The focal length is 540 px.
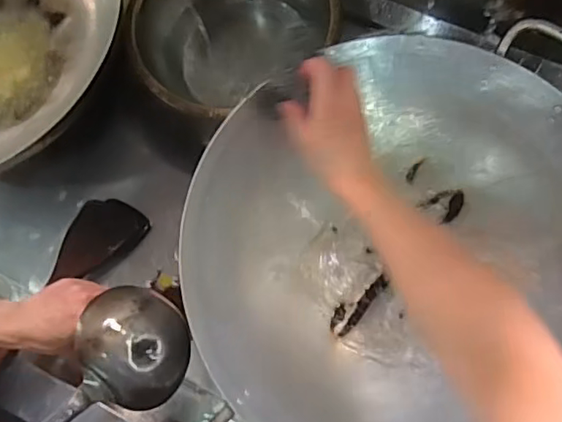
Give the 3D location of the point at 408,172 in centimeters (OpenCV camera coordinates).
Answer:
(17.4, -5.2, 72.3)

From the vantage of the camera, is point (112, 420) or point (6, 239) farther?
point (6, 239)

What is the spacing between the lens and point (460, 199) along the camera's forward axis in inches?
27.92

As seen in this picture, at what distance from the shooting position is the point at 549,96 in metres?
0.619

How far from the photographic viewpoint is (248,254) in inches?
25.44

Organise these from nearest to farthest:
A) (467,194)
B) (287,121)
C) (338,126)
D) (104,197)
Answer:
(338,126) < (287,121) < (467,194) < (104,197)

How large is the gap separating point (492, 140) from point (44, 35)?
0.678m

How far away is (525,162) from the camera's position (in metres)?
0.654

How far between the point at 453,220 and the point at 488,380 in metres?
0.394

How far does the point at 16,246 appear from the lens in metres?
0.826

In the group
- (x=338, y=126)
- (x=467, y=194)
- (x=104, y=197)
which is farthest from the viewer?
(x=104, y=197)

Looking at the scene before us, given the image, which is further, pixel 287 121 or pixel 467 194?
pixel 467 194

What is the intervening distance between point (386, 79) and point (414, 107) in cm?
5.9

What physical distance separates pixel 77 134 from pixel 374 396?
550mm

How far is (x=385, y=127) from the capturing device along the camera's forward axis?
2.352ft

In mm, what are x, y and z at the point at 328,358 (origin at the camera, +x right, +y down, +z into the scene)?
(57, 174, 639)

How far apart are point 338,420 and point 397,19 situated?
22.56 inches

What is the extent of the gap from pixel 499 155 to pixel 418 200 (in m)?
0.121

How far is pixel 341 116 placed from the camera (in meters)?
0.564

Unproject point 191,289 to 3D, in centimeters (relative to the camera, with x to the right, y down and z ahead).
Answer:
(-9.1, 8.2, 57.8)

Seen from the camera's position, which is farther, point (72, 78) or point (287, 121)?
point (72, 78)

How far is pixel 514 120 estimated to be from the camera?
2.136 ft

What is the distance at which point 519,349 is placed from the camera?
34.1 cm
